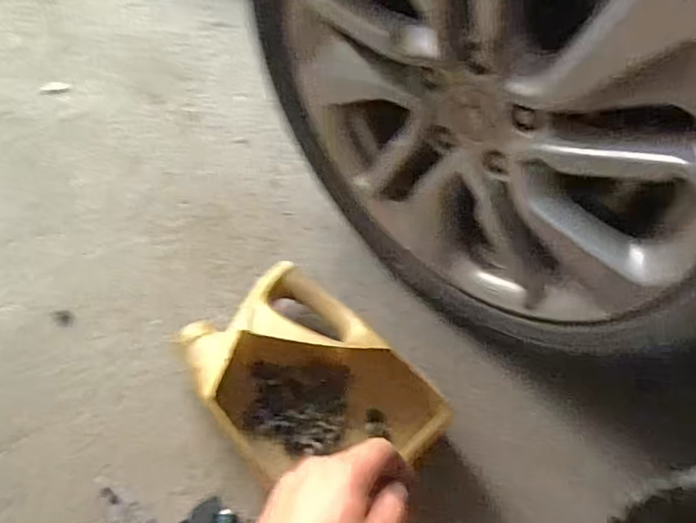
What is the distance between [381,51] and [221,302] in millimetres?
394

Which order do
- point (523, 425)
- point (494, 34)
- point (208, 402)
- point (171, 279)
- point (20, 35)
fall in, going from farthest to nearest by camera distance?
1. point (20, 35)
2. point (171, 279)
3. point (523, 425)
4. point (208, 402)
5. point (494, 34)

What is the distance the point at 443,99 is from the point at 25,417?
61.6cm

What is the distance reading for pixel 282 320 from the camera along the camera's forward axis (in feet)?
2.183

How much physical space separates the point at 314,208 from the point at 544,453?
459 millimetres

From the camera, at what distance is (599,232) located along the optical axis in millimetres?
497

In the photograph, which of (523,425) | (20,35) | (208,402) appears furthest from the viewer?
(20,35)

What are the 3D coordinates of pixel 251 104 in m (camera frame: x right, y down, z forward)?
(-0.168, -0.274, 0.968)

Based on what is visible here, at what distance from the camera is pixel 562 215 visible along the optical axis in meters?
0.515

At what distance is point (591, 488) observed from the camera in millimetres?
650

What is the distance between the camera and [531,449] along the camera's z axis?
2.206ft

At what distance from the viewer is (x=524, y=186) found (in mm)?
532

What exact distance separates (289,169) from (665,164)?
58.7 cm

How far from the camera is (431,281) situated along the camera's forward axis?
719 mm

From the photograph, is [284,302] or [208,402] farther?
[284,302]

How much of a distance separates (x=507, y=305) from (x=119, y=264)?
51.3cm

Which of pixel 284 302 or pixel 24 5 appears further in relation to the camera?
pixel 24 5

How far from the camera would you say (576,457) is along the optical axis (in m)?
0.661

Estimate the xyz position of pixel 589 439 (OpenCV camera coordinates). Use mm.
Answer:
(287, 212, 661)

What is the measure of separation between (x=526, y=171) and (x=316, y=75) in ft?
0.889

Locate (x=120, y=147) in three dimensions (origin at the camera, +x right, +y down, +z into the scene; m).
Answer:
(-0.361, -0.180, 0.880)

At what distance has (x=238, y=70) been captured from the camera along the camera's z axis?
101.3 cm

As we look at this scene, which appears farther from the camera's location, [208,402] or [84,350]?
[84,350]
